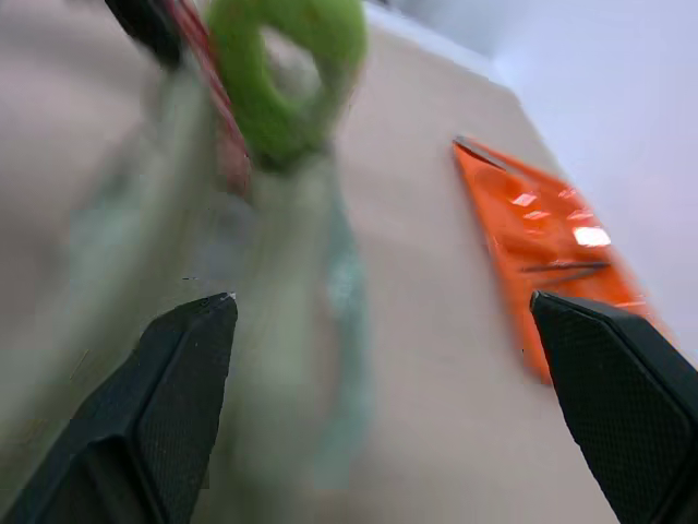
Can you tell how far the point at column 661, row 478 is from the camera (centimetres)? Just the number.
Answer: 6.1
What is the depth value of the point at column 634, row 485 (centimetres)? Just the number.
Answer: 6.6
Quick sanity check: the point at column 164, row 345 more than 4 centimetres out from the camera?
Answer: Yes
If you stretched a string from the point at column 634, row 485 straight to the point at column 39, row 468, how long would it be (centimetres)? Just the number.
Answer: 8.4
